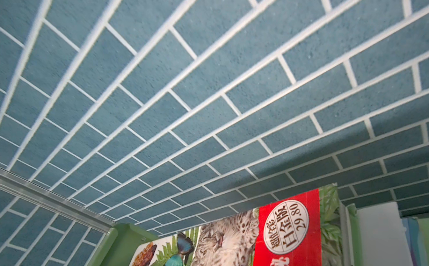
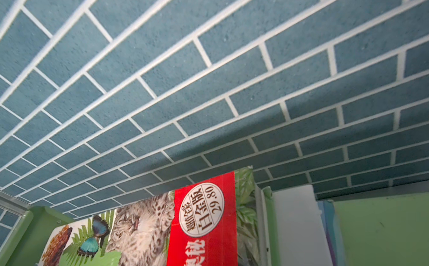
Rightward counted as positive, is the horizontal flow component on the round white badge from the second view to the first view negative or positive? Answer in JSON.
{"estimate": "positive"}
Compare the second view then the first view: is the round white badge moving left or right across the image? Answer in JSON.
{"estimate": "right"}
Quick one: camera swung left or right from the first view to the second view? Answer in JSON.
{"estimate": "right"}
